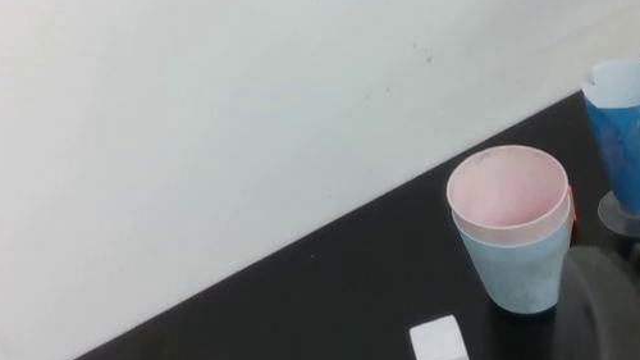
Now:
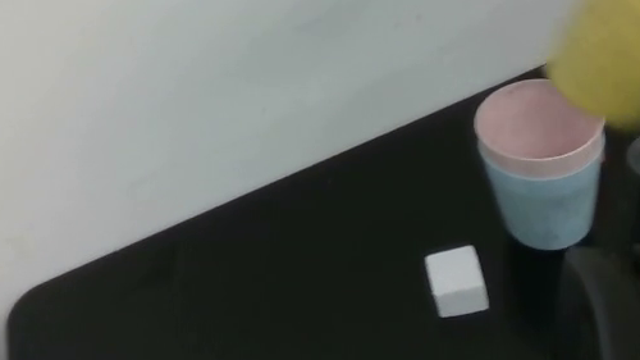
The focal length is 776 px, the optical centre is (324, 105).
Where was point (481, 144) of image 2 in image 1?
[455, 215]
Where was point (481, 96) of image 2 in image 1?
[454, 165]
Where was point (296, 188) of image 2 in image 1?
[280, 266]
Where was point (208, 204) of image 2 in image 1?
[193, 288]
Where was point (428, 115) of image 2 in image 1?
[405, 183]
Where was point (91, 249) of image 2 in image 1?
[79, 342]
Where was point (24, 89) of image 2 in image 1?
[6, 190]
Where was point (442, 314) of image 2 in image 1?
out of view
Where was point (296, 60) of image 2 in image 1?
[271, 141]
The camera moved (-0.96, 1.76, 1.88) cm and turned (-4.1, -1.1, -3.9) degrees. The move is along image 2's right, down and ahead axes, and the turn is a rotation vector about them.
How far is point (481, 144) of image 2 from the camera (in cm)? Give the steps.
Match in image 1: (455, 215)
Lens distortion: small
Corrected for the turn = (455, 215) rotated by (4.1, 1.1, 3.9) degrees = (463, 168)
Shift in y = 168 - 144 = 24 px
Pixels from centre = 168 - 105 = 63 px
Depth = (focal length * move down - pixels from centre * move ahead) / shift = (776 * 1.76 - 63 * 1.88) / 24 = (1365.76 - 118.44) / 24 = 1247.32 / 24 = 52.0 cm
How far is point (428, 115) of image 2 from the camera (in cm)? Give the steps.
Match in image 1: (405, 183)
Lens distortion: small
Corrected for the turn = (405, 183) rotated by (4.1, 1.1, 3.9) degrees = (416, 133)
Shift in y = 133 - 115 = 18 px
Pixels from centre = 133 - 105 = 28 px
Depth = (focal length * move down - pixels from centre * move ahead) / shift = (776 * 1.76 - 28 * 1.88) / 18 = (1365.76 - 52.64) / 18 = 1313.12 / 18 = 73.0 cm
